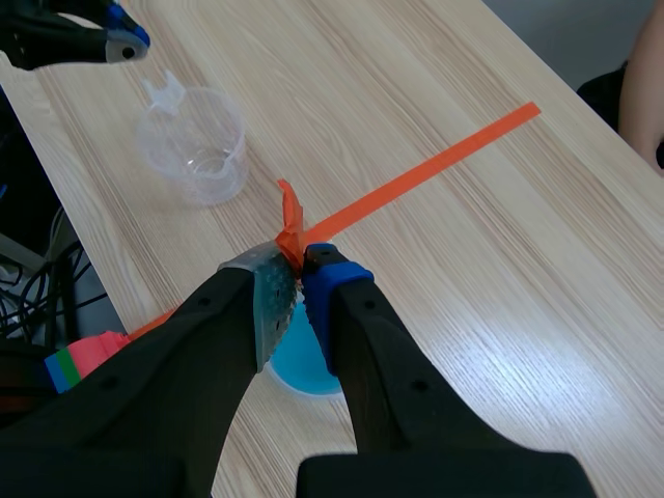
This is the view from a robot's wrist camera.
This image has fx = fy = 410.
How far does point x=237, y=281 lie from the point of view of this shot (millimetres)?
It's roughly 99 mm from the lens.
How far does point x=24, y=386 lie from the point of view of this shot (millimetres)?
It's roughly 290 mm from the lens.
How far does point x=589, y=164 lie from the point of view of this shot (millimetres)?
It's roughly 489 mm from the lens.
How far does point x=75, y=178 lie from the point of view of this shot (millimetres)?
It's roughly 425 mm from the lens.
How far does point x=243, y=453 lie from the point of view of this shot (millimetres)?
It's roughly 352 mm from the lens.
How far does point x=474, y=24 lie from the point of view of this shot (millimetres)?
It's roughly 552 mm from the lens.
